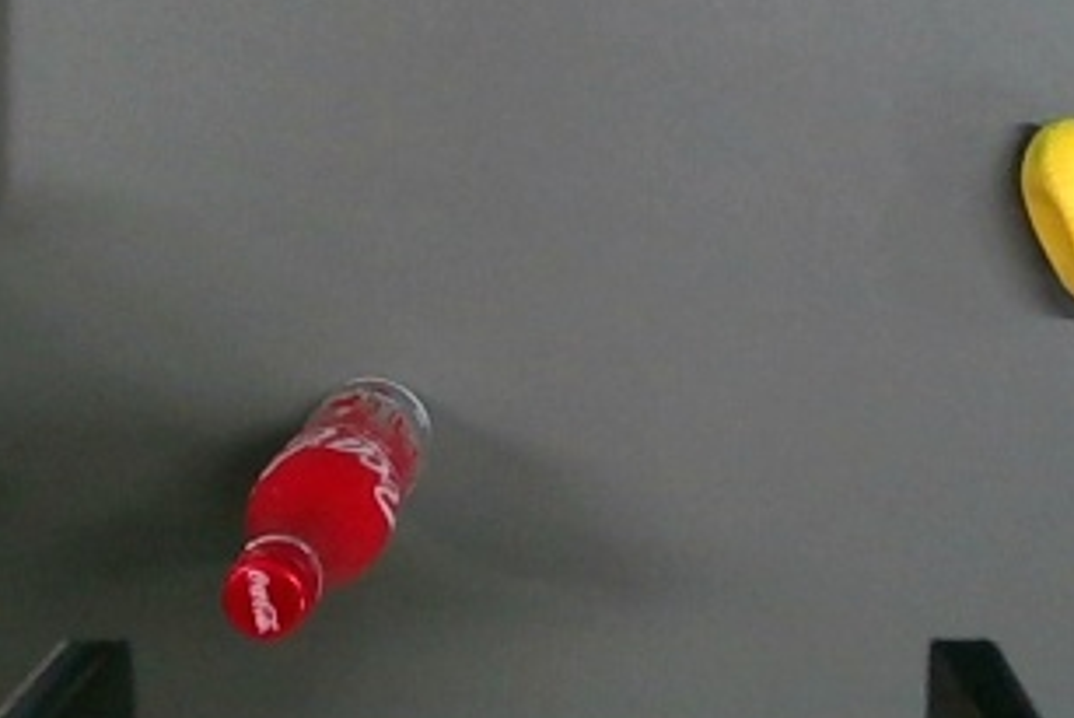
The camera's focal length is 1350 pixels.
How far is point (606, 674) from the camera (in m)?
0.618
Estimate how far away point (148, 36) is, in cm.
58.7
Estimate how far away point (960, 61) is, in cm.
58.6
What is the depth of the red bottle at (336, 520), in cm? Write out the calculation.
Physical size ≈ 5.1 cm
Opposite edges: (269, 464), (376, 554)
Size in the image = √((376 - 269)² + (554 - 464)²) = 140 px
Depth = focal length × physical size / size in the image = 1350 × 5.1 / 140 = 49.2 cm
